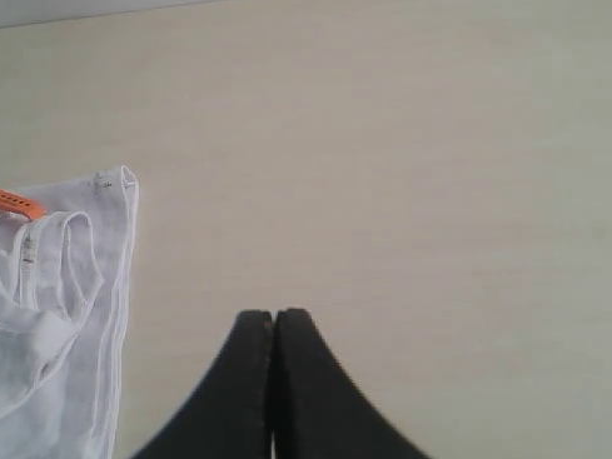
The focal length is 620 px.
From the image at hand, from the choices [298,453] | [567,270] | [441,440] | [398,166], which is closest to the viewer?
[298,453]

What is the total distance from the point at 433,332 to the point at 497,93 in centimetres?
22.8

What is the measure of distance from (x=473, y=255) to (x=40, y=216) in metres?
0.294

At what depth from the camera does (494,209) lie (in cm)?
43.2

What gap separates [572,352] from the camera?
0.366 meters

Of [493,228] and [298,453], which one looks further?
[493,228]

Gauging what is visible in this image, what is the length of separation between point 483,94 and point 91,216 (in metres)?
0.322

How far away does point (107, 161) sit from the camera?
48.6 cm

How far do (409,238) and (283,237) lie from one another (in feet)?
0.280

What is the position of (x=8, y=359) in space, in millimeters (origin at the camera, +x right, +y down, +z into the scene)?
(-172, 75, 357)

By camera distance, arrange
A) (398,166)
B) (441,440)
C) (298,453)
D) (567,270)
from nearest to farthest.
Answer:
1. (298,453)
2. (441,440)
3. (567,270)
4. (398,166)

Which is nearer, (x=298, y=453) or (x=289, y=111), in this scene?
(x=298, y=453)

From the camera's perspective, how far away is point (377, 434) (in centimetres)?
7.8

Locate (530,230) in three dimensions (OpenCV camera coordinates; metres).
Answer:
(0.147, 0.000, 0.419)

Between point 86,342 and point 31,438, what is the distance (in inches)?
2.35

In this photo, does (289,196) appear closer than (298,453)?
No

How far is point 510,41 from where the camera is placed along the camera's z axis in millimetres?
546

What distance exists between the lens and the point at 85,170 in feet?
1.575

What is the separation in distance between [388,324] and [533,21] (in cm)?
34.0

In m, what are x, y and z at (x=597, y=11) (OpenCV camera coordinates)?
(0.261, -0.196, 0.563)

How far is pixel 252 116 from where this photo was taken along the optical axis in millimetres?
508

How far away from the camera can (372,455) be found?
0.240ft

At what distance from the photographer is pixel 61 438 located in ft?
1.143
